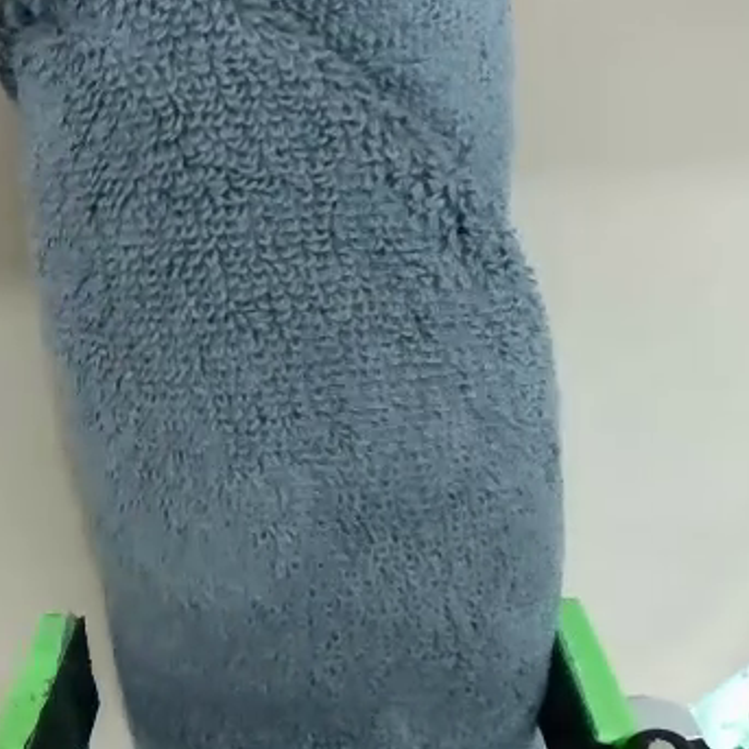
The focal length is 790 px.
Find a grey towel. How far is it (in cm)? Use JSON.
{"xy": [254, 62], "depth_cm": 9.1}
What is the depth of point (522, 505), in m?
0.108
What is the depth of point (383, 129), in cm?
9.5
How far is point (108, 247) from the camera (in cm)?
9.9
